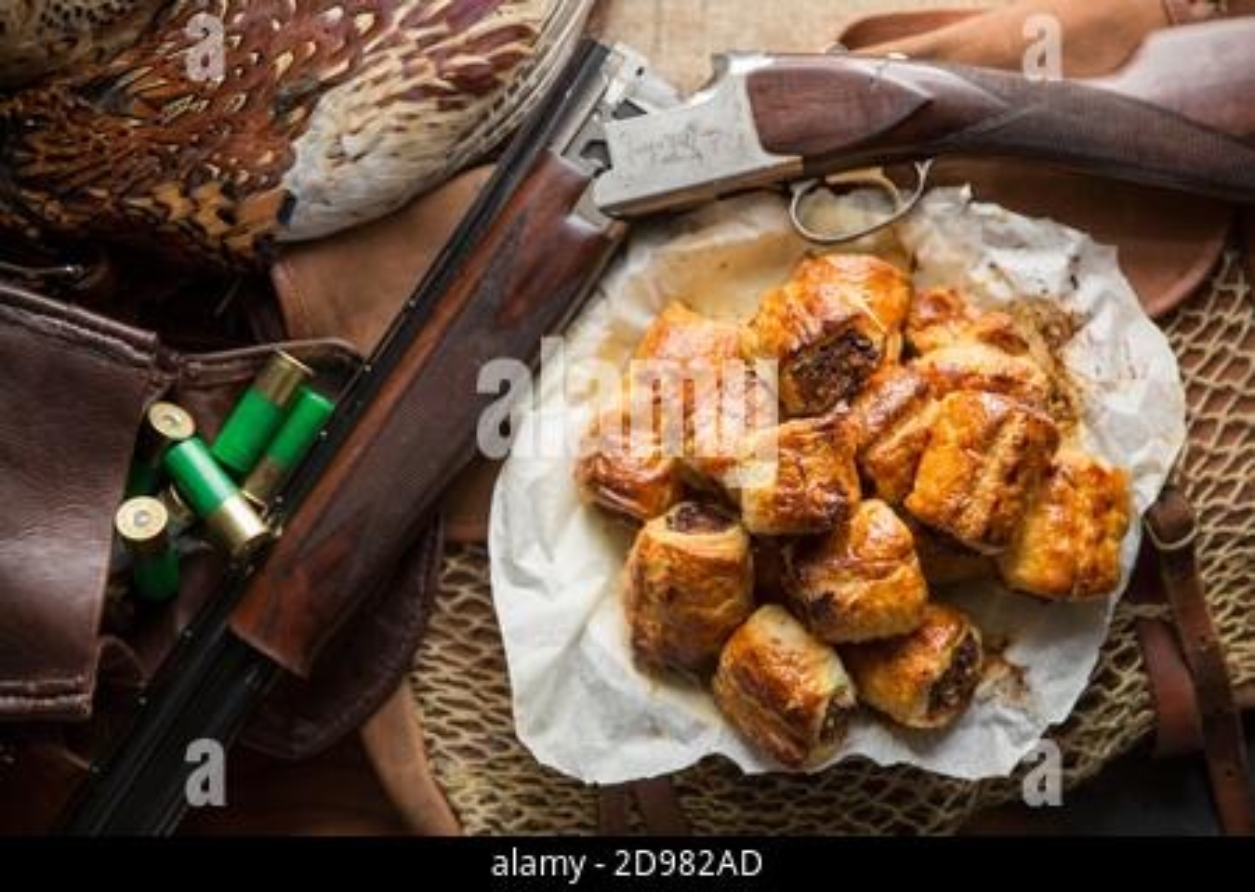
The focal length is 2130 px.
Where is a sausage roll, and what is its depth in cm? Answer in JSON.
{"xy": [701, 388], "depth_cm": 94.6}
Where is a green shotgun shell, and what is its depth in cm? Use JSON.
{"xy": [260, 413], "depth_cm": 98.7}
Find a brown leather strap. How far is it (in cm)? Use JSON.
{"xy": [1164, 662], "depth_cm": 100.0}
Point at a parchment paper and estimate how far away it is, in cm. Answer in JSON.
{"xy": [592, 547], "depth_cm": 97.6}
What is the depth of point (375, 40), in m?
0.966
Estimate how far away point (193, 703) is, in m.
0.985
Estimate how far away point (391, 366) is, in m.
0.988
